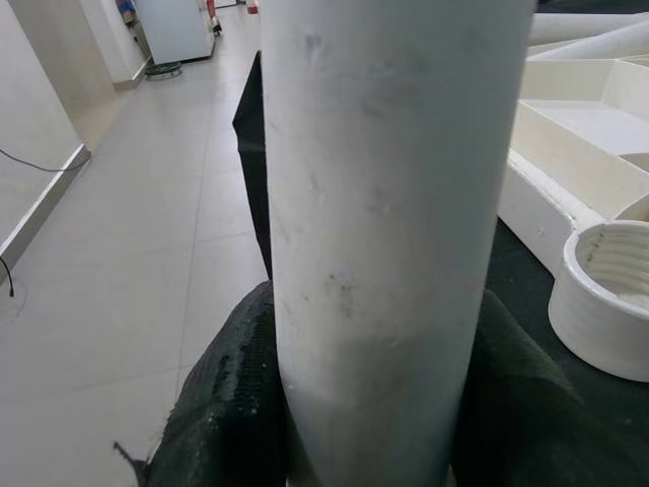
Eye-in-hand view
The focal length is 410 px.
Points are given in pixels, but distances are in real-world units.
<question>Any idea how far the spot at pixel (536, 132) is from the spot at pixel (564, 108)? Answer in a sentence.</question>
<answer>The vector from the spot at pixel (536, 132) to the spot at pixel (564, 108) has a length of 6.6 cm.</answer>
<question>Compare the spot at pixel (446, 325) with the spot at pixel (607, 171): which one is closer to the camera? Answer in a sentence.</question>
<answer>Out of the spot at pixel (446, 325) and the spot at pixel (607, 171), closest to the camera is the spot at pixel (446, 325).</answer>
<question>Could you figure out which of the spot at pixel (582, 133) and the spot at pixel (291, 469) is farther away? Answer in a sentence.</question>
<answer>Of the spot at pixel (582, 133) and the spot at pixel (291, 469), the one farther from the camera is the spot at pixel (582, 133).</answer>
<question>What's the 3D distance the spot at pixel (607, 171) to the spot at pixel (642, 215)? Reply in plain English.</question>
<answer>Straight-line distance, the spot at pixel (607, 171) to the spot at pixel (642, 215): 5.0 cm.</answer>
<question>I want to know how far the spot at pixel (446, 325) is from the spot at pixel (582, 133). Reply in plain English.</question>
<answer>Straight-line distance, the spot at pixel (446, 325) to the spot at pixel (582, 133): 35.4 cm.</answer>
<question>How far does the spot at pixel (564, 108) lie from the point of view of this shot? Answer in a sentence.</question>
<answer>The camera's distance to the spot at pixel (564, 108) comes out to 36.9 cm.</answer>
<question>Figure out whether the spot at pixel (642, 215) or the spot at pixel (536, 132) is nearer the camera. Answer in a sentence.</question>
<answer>The nearer to the camera, of the spot at pixel (536, 132) and the spot at pixel (642, 215), is the spot at pixel (642, 215).</answer>
